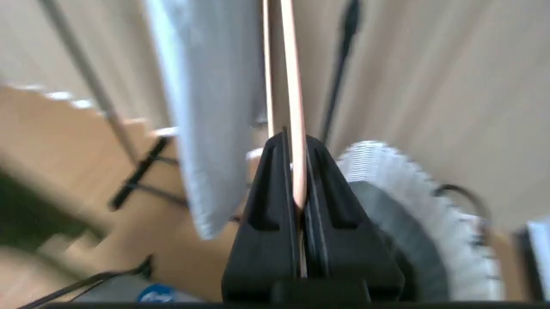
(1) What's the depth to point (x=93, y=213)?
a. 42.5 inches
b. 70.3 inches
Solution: a. 42.5 inches
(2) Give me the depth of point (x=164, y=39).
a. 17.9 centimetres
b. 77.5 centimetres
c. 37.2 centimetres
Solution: c. 37.2 centimetres
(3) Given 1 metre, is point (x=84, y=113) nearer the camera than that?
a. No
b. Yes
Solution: a. No
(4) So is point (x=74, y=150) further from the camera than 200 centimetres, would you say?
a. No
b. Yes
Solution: a. No
